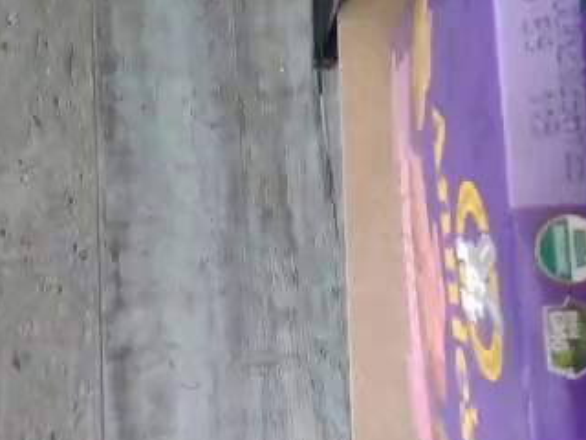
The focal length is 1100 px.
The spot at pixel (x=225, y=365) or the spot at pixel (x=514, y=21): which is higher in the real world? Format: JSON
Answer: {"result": "spot at pixel (x=514, y=21)"}
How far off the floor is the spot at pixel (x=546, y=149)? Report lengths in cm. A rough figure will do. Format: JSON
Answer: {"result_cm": 27}
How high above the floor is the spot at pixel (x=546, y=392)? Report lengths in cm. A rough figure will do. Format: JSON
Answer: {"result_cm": 27}
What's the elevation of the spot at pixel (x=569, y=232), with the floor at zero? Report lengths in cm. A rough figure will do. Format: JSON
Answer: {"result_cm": 27}
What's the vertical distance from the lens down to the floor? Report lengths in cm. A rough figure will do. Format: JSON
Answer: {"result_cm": 43}
